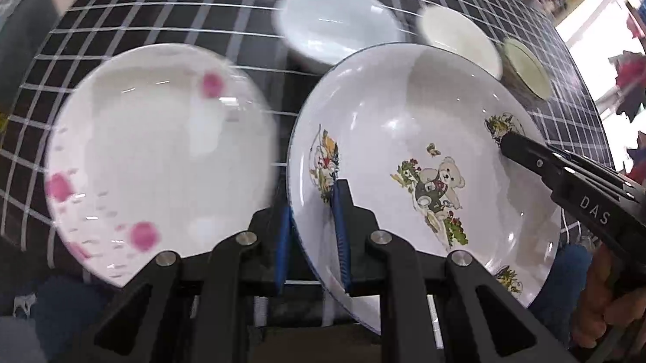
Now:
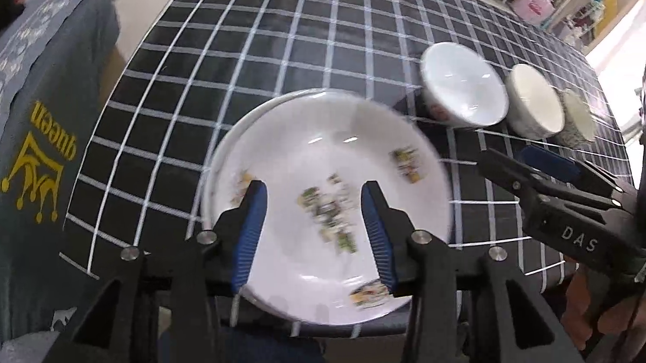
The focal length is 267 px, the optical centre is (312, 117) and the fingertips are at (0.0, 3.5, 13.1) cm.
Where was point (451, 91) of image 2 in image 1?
[329, 37]
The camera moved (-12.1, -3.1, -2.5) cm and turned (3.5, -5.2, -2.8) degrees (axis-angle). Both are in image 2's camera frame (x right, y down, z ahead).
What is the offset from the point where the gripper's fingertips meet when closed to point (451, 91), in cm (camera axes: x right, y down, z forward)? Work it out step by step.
Same point in image 1: (329, 37)
Lens distortion: too large to triangulate
Estimated depth ≈ 29.4 cm
Right of the camera ≈ 17.0 cm
Down from the camera ≈ -3.2 cm
From the fingertips = (right, down, depth) − fingertips = (17.0, -3.2, 29.4) − (0.0, 3.5, 13.1) = (17.0, -6.7, 16.3) cm
Between the fingers? no
